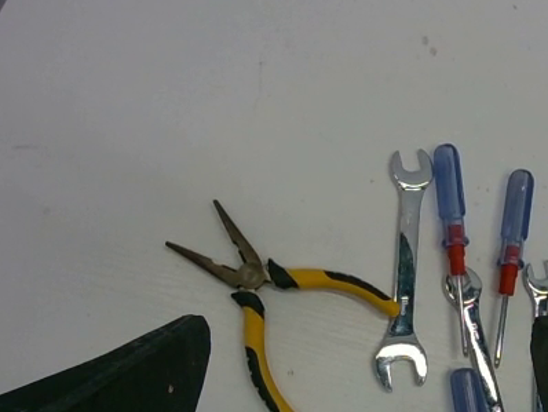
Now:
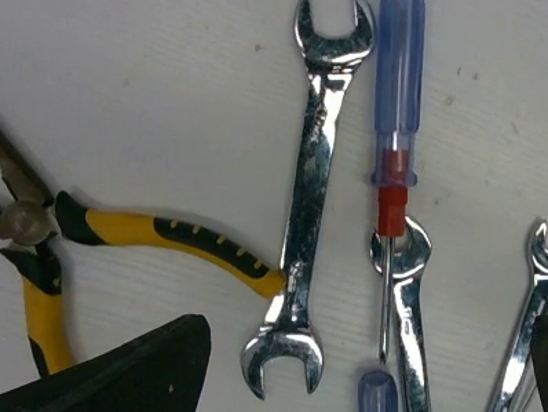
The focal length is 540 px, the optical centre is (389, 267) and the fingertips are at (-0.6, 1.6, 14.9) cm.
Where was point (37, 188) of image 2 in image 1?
[256, 256]
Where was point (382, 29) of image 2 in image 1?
[437, 167]
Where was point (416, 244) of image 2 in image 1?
[472, 282]
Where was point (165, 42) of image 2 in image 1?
[322, 179]
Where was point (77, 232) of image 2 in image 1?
[281, 279]
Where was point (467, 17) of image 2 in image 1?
[478, 160]
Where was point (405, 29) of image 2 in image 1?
[451, 165]
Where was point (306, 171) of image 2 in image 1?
[404, 243]
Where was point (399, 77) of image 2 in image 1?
[451, 188]
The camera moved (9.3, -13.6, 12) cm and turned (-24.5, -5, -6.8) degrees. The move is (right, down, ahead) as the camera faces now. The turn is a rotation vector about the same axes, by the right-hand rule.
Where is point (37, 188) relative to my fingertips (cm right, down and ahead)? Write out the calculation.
Same point in image 1: (256, 256)
Lens distortion: small
Without the rotation = (256, 256) rotated by (24.5, 5, 6.8) degrees = (311, -5)
Parallax in x = 311 − 37 = 274 px
Pixels from centre = 311 − 389 = -78 px
Depth = (focal length × move right − pixels from centre × move ahead) ÷ parallax = (540 × 9.3 − (-78) × 12) ÷ 274 = (5022 − (-936)) ÷ 274 = 5958 ÷ 274 = 21.7 cm
Right of the camera ≈ -14.3 cm
Down from the camera ≈ -3.3 cm
Offset = (right, down, depth) − fingertips = (-14.3, -3.3, 21.7) − (-0.6, 1.6, 14.9) = (-13.7, -4.9, 6.8) cm
Between the fingers? no
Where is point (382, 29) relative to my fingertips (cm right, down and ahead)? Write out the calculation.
Same point in image 1: (437, 167)
Lens distortion: small
Without the rotation = (437, 167) rotated by (24.5, 5, 6.8) degrees = (530, -102)
Parallax in x = 530 − 382 = 148 px
Pixels from centre = 530 − 389 = 141 px
Depth = (focal length × move right − pixels from centre × move ahead) ÷ parallax = (540 × 9.3 − 141 × 12) ÷ 148 = (5022 − 1692) ÷ 148 = 3330 ÷ 148 = 22.5 cm
Right of the camera = (x − centre x) × depth ÷ focal length = (382 − 389) × 22.5 ÷ 540 = -0.3 cm
Down from the camera = (y − centre y) × depth ÷ focal length = (29 − 267) × 22.5 ÷ 540 = -9.9 cm
Offset = (right, down, depth) − fingertips = (-0.3, -9.9, 22.5) − (-0.6, 1.6, 14.9) = (0.3, -11.5, 7.6) cm
Between the fingers? no
